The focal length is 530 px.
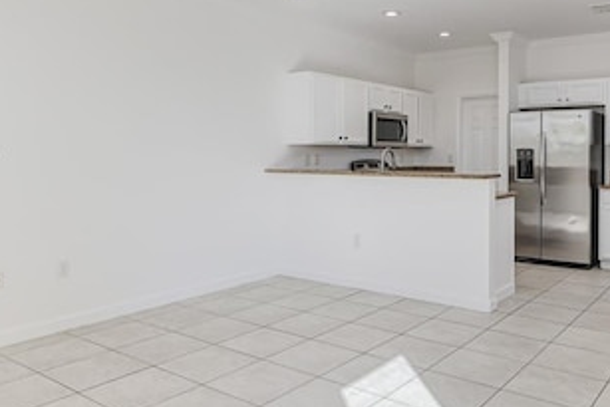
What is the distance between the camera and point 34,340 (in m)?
3.88

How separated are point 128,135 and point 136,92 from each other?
0.35m

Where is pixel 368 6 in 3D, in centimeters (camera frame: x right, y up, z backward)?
(63, 189, -491)

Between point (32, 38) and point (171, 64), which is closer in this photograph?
point (32, 38)

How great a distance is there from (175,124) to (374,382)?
8.96 ft

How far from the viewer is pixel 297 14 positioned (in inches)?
210

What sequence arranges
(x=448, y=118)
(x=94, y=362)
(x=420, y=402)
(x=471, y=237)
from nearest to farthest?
(x=420, y=402) < (x=94, y=362) < (x=471, y=237) < (x=448, y=118)

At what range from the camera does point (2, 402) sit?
298cm

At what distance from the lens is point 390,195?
15.3 feet

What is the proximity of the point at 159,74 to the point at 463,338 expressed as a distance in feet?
10.2

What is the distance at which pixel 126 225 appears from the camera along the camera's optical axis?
4.36m

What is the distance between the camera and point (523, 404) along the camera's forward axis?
8.50ft

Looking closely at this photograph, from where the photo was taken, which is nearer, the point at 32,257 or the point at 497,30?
the point at 32,257

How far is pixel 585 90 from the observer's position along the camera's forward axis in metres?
5.56

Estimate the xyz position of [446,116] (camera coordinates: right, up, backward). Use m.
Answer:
(1.98, 1.22, -7.07)

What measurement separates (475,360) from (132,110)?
3.10 meters

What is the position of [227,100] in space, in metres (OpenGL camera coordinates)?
(-0.68, 0.97, -4.97)

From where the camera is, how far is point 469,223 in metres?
4.15

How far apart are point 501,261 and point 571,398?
5.86 ft

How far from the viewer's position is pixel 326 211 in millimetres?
5147

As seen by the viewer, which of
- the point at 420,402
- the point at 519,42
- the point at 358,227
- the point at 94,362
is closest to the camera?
the point at 420,402

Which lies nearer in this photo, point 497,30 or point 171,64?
point 171,64

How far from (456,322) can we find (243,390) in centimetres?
169
